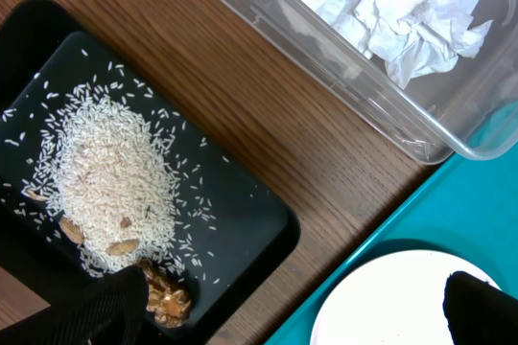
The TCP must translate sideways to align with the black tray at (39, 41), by 21.0 centimetres to the left.
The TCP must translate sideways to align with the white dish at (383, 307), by 8.1 centimetres to the right.
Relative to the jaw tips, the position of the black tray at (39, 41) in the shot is higher.
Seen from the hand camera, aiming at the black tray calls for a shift up.
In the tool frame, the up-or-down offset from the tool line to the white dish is 16.9 centimetres down.
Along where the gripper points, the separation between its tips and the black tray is 20.1 centimetres.
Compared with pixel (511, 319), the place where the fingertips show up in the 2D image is higher.
